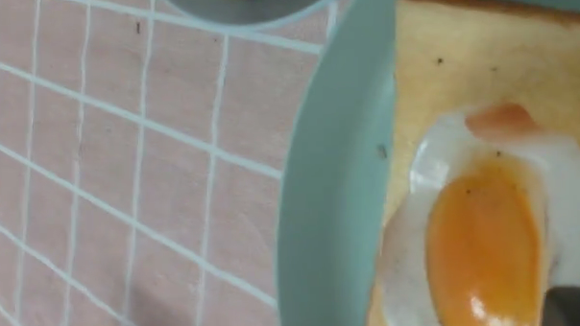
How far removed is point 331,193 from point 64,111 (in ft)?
0.581

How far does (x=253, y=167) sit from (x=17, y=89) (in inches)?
7.09

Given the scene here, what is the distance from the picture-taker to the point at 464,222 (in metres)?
0.164

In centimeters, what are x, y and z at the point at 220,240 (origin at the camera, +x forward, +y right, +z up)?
(28.7, -2.3, -2.5)

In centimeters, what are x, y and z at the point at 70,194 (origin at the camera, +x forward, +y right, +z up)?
(36.9, -9.3, -1.3)

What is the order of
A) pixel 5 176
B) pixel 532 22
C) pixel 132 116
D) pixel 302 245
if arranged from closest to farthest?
pixel 532 22, pixel 302 245, pixel 132 116, pixel 5 176

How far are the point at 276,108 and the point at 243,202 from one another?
34 mm

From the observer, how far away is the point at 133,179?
1.076 ft

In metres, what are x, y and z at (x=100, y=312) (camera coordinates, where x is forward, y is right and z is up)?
(0.354, -0.077, -0.060)

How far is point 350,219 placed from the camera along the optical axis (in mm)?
230

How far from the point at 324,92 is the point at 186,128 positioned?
0.092 meters

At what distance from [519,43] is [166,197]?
17.0 cm

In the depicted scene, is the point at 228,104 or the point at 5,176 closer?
the point at 228,104

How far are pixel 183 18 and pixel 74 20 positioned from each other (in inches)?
3.18

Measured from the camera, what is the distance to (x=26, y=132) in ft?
1.309

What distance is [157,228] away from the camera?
1.041 ft

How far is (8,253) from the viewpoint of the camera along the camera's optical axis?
422mm

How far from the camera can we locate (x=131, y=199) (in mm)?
330

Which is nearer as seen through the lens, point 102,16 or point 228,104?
point 228,104

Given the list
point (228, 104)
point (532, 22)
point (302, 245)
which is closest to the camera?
point (532, 22)

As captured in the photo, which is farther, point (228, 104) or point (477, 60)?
point (228, 104)

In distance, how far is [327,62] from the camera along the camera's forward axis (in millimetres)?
213

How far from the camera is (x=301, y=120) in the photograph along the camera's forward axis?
220mm
